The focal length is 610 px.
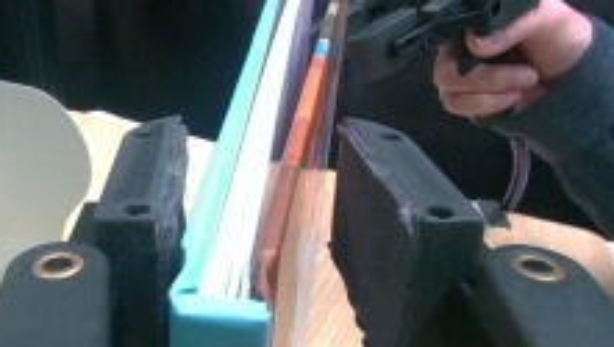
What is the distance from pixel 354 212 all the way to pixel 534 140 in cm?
34.2

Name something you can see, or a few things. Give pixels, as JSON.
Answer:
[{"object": "book", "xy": [237, 234]}]

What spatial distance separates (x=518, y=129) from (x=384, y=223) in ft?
1.14

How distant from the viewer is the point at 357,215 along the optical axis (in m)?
0.09

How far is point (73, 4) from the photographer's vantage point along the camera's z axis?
4.956 ft

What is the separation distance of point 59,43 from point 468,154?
3.494 ft

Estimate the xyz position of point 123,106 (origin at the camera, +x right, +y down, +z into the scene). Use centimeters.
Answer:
(-51.0, -18.5, 162.1)

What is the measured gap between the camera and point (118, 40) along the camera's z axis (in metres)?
1.54

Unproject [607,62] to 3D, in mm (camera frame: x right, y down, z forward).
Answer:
(172, -65, 381)

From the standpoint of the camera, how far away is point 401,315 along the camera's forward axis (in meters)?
0.08

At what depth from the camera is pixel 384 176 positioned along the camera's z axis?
0.281 ft

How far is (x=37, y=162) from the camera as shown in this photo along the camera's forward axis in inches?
13.37

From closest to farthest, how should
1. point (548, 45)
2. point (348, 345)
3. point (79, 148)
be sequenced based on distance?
point (79, 148) → point (548, 45) → point (348, 345)

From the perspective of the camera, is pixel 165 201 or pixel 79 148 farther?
pixel 79 148

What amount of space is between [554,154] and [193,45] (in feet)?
3.92

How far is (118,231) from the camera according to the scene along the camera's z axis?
0.234 ft

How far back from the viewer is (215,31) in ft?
4.73

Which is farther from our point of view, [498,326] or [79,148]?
[79,148]
